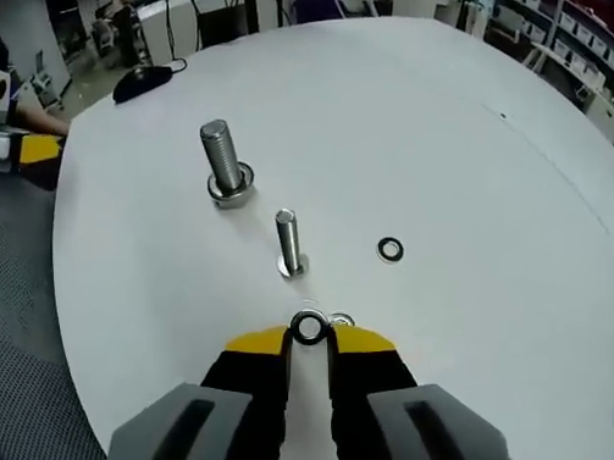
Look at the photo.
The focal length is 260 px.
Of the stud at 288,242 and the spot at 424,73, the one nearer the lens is the stud at 288,242.
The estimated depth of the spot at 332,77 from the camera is 302 mm.
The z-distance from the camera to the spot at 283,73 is 310 mm.
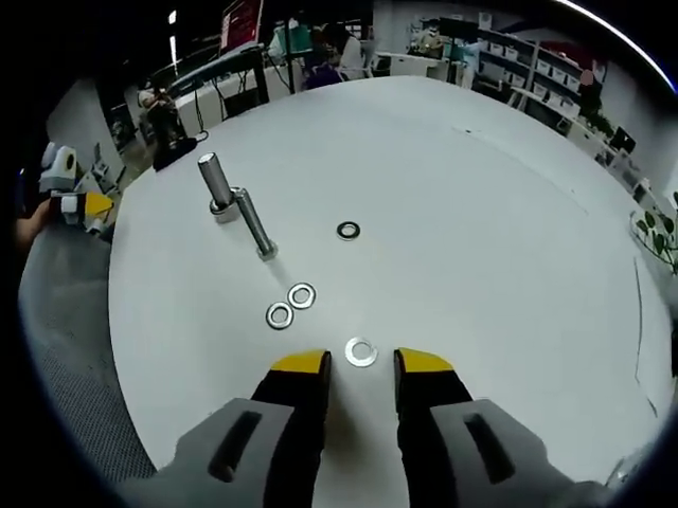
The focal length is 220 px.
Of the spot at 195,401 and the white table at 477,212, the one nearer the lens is the spot at 195,401.
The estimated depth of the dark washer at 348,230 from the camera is 181 mm.
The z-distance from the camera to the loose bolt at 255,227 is 142 mm.
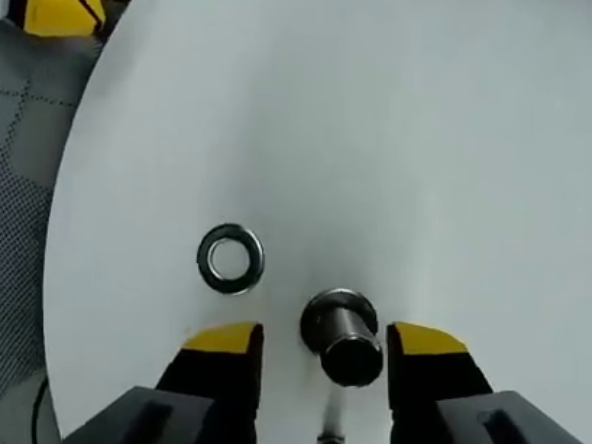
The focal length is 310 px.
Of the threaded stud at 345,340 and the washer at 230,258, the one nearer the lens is the threaded stud.
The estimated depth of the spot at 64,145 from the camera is 188 mm.
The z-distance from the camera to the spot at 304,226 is 153 mm.
